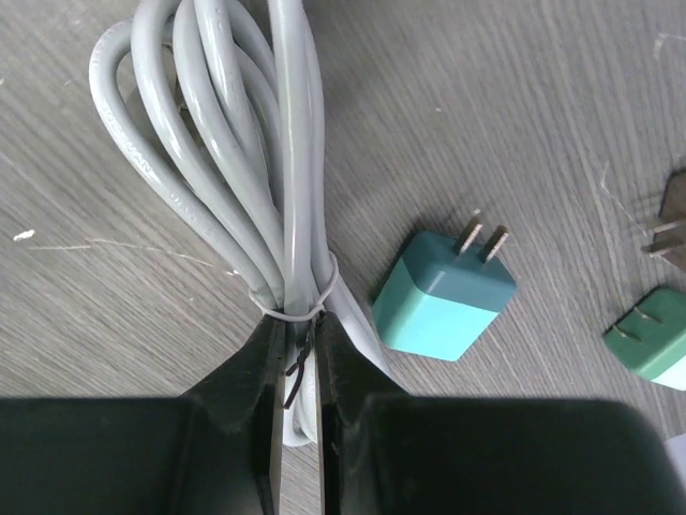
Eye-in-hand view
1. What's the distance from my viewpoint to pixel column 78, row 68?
133 mm
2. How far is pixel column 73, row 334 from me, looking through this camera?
186 mm
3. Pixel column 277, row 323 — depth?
126 mm
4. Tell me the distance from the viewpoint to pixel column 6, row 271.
164 mm
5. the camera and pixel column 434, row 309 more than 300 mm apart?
no
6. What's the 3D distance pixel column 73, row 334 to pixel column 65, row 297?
20 mm
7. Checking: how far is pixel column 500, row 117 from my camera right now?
170 mm
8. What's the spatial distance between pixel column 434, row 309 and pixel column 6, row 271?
163 mm
